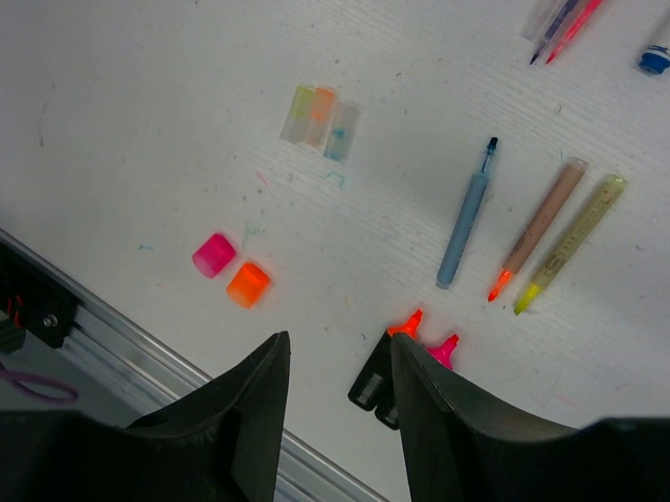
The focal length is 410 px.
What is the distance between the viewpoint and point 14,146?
0.392 metres

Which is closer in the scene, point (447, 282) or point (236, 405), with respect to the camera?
point (236, 405)

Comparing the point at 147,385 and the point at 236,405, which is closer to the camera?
the point at 236,405

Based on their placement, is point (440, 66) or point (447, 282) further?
point (447, 282)

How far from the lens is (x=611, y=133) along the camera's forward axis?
24.1cm

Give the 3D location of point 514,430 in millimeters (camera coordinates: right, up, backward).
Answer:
(28, -28, -66)

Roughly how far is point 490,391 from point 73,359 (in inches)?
16.65

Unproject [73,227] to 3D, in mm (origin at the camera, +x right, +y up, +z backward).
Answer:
(-261, 29, -394)

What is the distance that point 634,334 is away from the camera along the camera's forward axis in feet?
0.872

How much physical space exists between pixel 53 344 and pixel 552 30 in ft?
1.707

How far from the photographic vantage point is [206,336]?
1.240 feet

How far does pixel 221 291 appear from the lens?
36.0 cm

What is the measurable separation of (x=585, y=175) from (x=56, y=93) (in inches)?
16.84

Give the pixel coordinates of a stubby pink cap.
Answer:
(215, 254)

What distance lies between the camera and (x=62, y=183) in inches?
15.15

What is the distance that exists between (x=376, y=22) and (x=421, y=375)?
9.69 inches

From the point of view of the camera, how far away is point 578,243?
0.837ft

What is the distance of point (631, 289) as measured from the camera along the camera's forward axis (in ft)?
0.851
